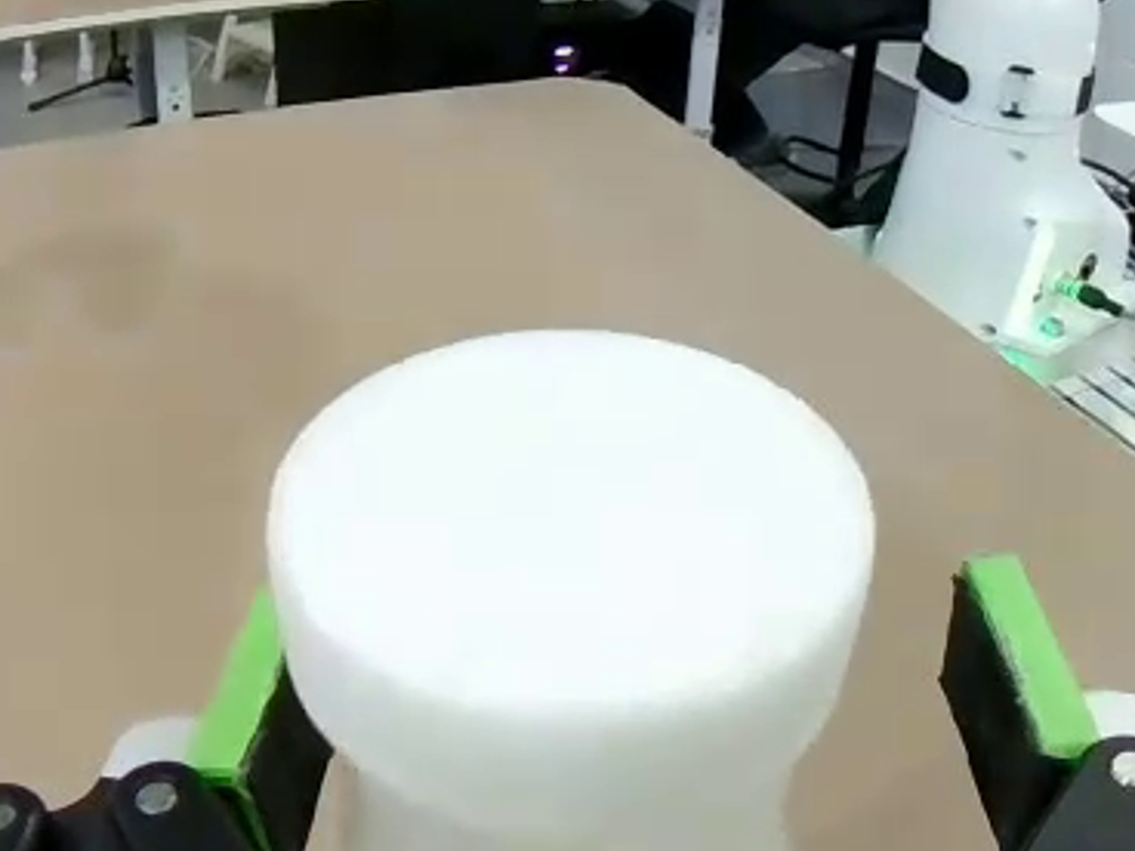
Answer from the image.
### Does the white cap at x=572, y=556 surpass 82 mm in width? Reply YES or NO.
NO.

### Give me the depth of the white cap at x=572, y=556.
~8.1 cm.

